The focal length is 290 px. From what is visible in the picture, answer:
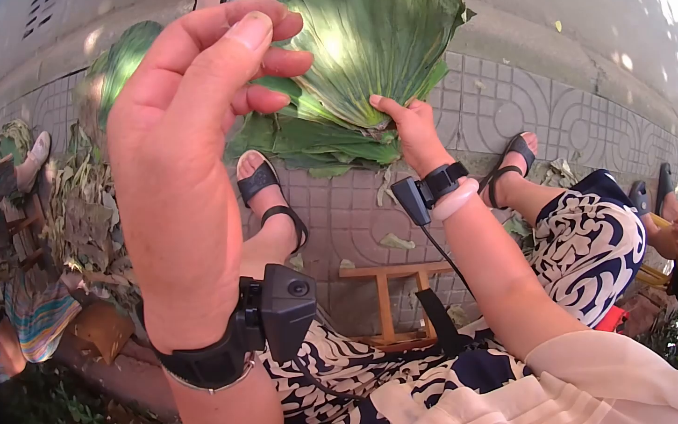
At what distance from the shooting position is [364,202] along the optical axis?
0.68 m

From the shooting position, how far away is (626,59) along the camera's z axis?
58.7 cm

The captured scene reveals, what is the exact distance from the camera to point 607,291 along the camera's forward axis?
21.9 cm

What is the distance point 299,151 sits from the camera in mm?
617

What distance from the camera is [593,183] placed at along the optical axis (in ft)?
0.94

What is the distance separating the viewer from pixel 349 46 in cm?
37.2

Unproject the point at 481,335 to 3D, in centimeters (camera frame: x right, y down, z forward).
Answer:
(20.7, 19.0, 36.3)

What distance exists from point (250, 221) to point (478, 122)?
60.4 centimetres

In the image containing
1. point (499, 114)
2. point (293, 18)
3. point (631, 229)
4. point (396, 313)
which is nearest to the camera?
point (293, 18)

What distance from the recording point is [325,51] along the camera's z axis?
37.9cm

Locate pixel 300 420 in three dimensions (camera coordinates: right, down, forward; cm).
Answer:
(-5.4, 23.9, 26.5)

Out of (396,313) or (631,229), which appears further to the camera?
(396,313)

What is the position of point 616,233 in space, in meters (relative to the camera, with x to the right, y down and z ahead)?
(0.307, 0.030, 0.207)

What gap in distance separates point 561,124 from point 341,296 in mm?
804

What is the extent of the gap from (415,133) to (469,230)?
144 mm

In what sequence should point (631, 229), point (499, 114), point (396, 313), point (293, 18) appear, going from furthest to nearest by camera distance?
point (396, 313) > point (499, 114) > point (631, 229) > point (293, 18)

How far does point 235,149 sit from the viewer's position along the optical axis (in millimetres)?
605

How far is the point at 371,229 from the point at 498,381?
1.727 feet

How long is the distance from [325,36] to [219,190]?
37.3 centimetres

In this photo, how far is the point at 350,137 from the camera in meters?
0.58

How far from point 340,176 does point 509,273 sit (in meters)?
0.44

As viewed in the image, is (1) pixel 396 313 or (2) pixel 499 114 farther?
(1) pixel 396 313

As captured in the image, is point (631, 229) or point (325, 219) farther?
point (325, 219)
